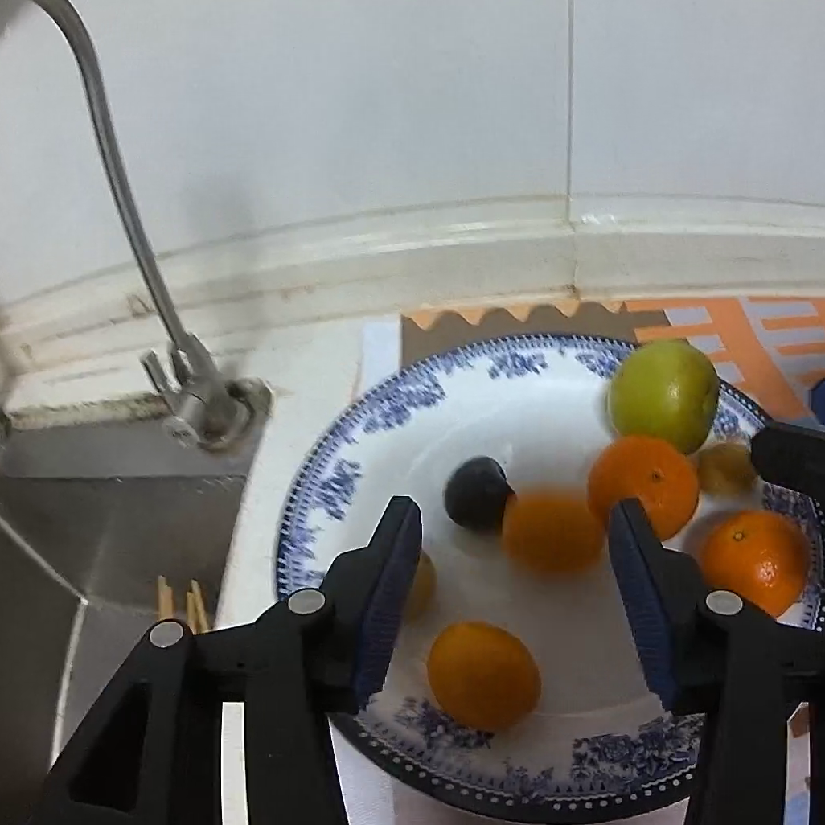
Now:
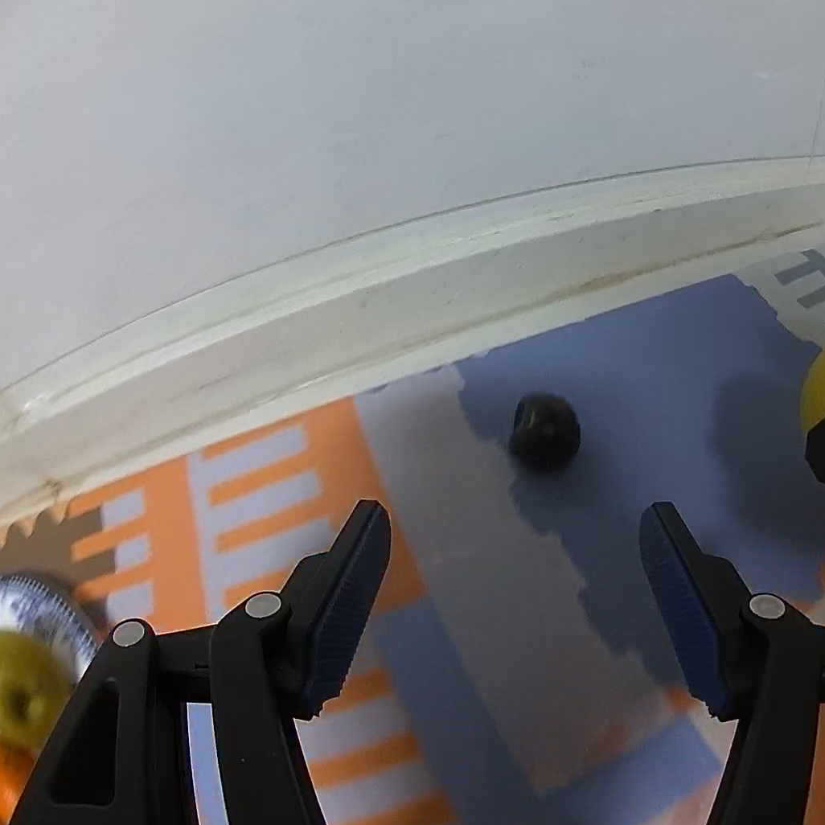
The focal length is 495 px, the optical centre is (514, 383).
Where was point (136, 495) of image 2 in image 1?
[698, 310]
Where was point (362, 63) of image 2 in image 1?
out of view
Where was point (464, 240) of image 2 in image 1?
out of view
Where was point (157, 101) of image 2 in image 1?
[787, 78]
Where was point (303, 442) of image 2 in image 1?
[814, 311]
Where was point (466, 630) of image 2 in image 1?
out of view
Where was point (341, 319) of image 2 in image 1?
[823, 252]
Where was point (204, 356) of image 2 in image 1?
[754, 240]
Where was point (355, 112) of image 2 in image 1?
out of view
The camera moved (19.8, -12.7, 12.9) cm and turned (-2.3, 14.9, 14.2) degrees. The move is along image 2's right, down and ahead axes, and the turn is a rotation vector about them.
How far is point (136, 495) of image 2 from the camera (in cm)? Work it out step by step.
Match in image 1: (698, 310)
Lens distortion: too large to triangulate
Estimated depth ≈ 18.0 cm
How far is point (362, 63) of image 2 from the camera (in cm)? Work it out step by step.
Match in image 1: out of view, so can't triangulate
Estimated depth ≈ 16.7 cm
